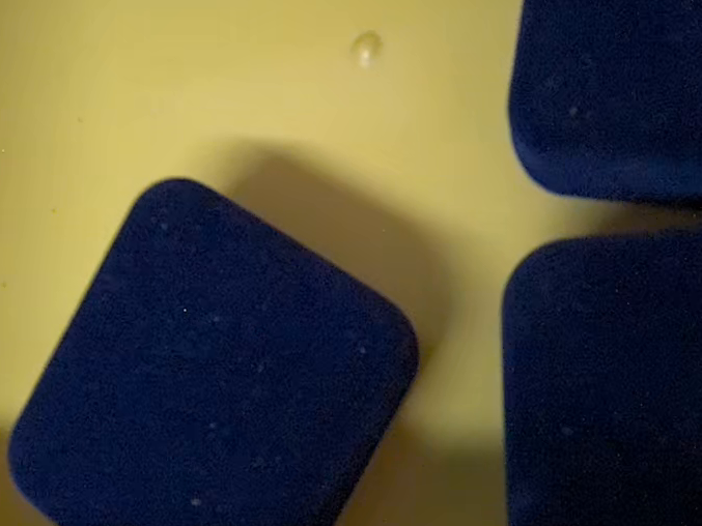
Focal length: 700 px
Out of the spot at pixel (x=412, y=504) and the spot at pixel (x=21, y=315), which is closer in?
spot at pixel (x=412, y=504)
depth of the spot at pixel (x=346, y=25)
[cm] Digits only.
13.1
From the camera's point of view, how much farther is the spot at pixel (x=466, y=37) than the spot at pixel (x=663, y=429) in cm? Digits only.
3.4
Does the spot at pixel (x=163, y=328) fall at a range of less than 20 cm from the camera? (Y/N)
Y
